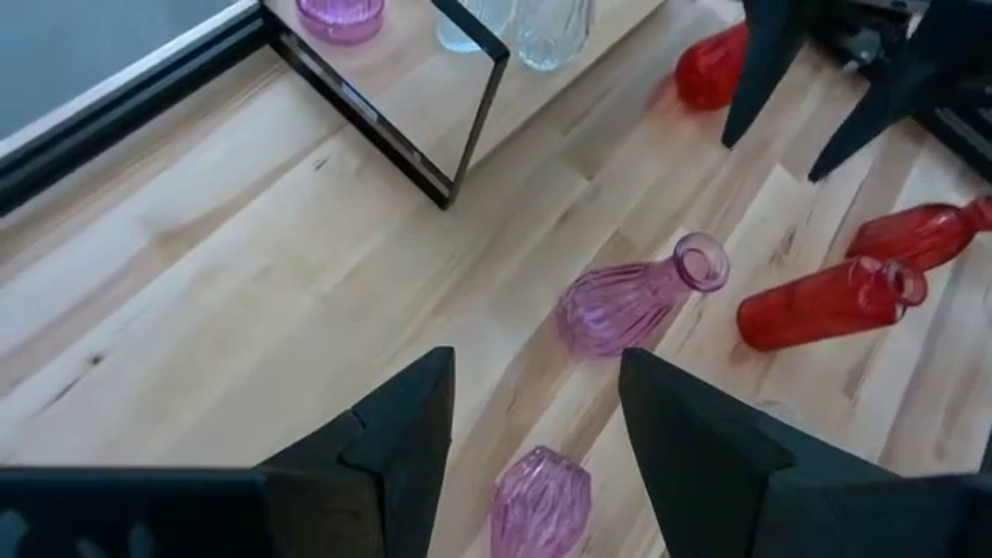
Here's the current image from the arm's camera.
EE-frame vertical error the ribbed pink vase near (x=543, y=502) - Down: 17.5cm
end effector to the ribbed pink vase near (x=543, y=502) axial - 14.5cm
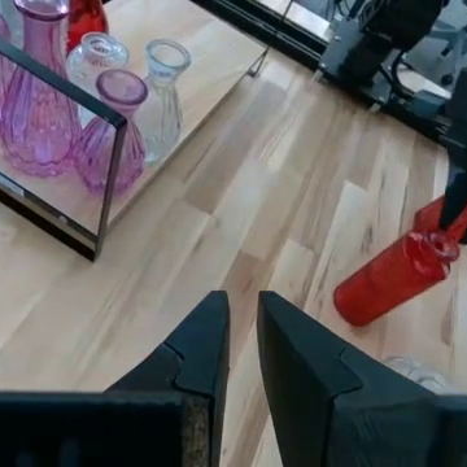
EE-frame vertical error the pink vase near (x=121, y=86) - Up: 5.4cm
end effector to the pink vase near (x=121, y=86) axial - 22.5cm
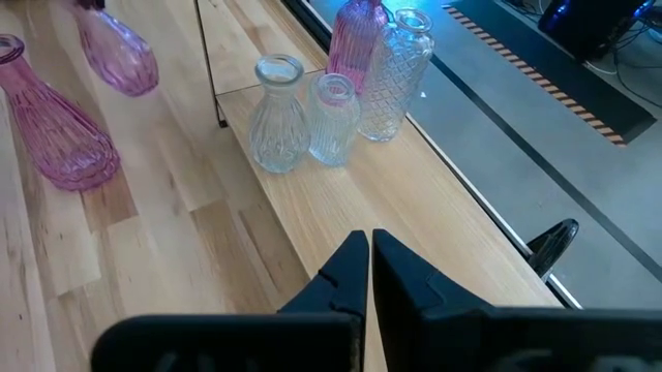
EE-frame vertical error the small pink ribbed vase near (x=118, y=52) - Up: 6.4cm
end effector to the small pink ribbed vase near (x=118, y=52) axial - 25.7cm
